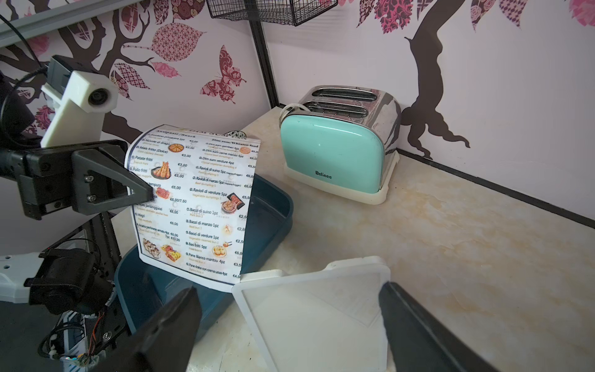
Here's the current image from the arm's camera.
3D distance between pixel x=122, y=323 and pixel x=285, y=247:
35.4 cm
pixel x=468, y=222 depth estimate:
42.7 cm
pixel x=372, y=324 distance from viewpoint:
25.1 cm
pixel x=531, y=130 distance from viewpoint:
40.9 cm
Euclidean pixel x=483, y=295–pixel x=531, y=130:
31.7 cm
point-to-point distance pixel x=468, y=222–pixel x=372, y=324:
33.1 cm
depth at pixel x=238, y=148:
24.9 cm
